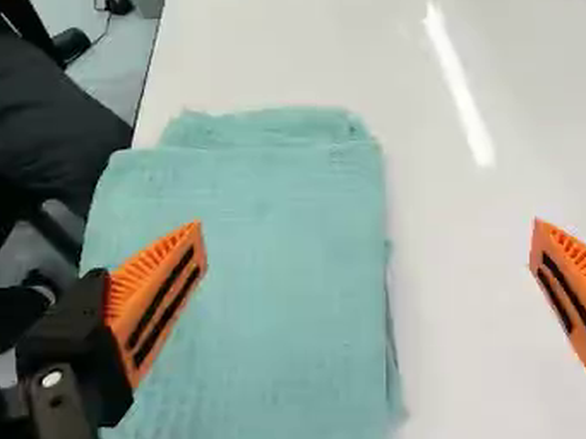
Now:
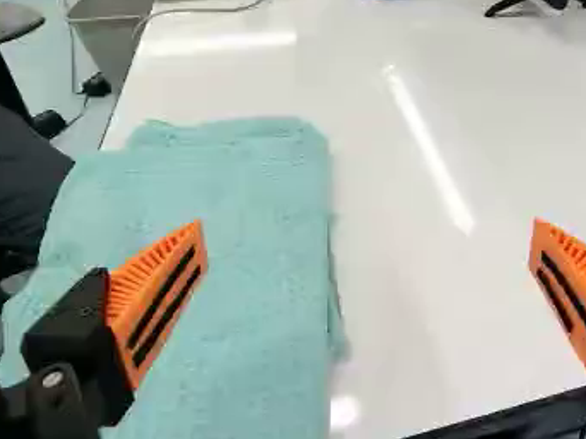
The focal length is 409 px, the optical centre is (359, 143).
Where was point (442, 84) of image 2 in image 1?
[509, 70]
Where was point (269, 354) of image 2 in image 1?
[325, 418]
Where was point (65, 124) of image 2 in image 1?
[90, 42]
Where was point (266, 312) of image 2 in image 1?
[320, 366]
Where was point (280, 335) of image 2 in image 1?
[335, 395]
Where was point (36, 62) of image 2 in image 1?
out of view
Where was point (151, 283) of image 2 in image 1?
on the gripper
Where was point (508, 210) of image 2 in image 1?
hidden
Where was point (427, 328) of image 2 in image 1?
[488, 389]
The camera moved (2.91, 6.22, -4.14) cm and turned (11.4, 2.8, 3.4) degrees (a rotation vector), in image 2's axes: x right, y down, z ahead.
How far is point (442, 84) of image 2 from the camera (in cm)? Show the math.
In image 1: (509, 70)
Lens distortion: small
Without the rotation = (509, 70) rotated by (-11.4, -2.8, -3.4) degrees = (482, 145)
Parallax in y = 145 − 84 = 61 px
Pixels from centre = 145 − 143 = 2 px
Depth = (focal length × move down − pixels from centre × move ahead) / parallax = (409 × 6.22 − 2 × (-4.14)) / 61 = (2543.98 − (-8.28)) / 61 = 2552.26 / 61 = 41.8 cm
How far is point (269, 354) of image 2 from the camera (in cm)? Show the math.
In image 1: (325, 418)
Lens distortion: small
Without the rotation = (325, 418) rotated by (-11.4, -2.8, -3.4) degrees = (319, 561)
Parallax in y = 561 − 354 = 207 px
Pixels from centre = 561 − 143 = 418 px
Depth = (focal length × move down − pixels from centre × move ahead) / parallax = (409 × 6.22 − 418 × (-4.14)) / 207 = (2543.98 − (-1730.52)) / 207 = 4274.5 / 207 = 20.6 cm
